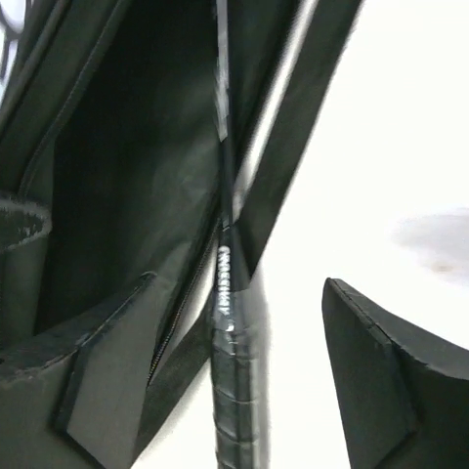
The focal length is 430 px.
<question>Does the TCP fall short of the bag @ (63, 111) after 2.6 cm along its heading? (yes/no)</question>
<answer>Yes</answer>
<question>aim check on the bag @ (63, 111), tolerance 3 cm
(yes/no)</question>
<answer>No</answer>
